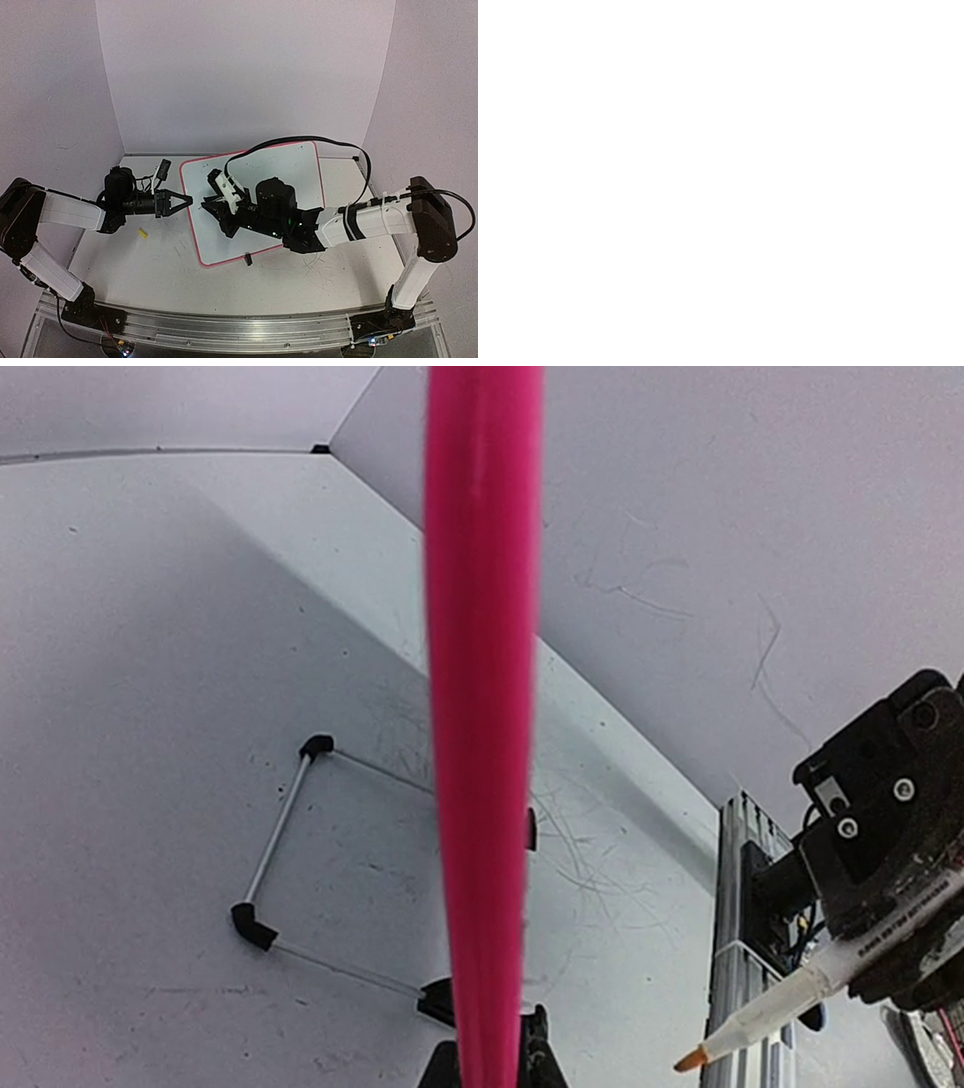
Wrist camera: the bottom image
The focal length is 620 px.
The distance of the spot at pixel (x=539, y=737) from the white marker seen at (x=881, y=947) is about 0.486 m.
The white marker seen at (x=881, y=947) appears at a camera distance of 0.107 m.
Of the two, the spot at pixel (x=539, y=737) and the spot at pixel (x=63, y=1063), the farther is the spot at pixel (x=539, y=737).
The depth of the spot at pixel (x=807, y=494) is 0.628 m.
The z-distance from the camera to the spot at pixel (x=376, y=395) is 0.776 m.
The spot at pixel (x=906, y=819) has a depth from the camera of 0.148 m.
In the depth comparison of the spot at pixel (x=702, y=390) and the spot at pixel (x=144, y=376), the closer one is the spot at pixel (x=144, y=376).
